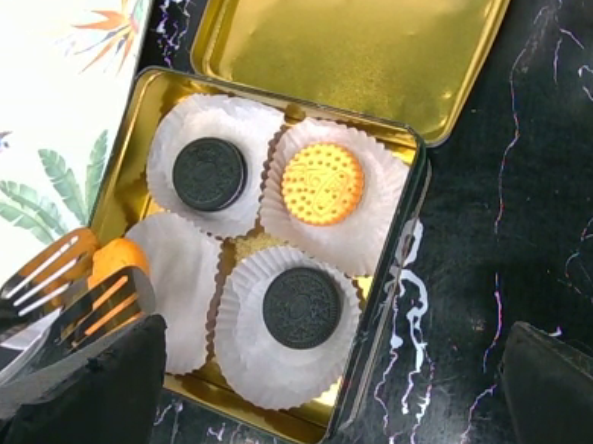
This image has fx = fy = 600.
[request] To move the gold tin seen at (408, 213) farther from the frame's centre, would a right or left pan of the camera help?
[reply] left
[request] Compared with the spot now at the image centre, does the leafy tray seen at (38, 101) slip out of the picture earlier or later when the camera turns right?
[reply] earlier
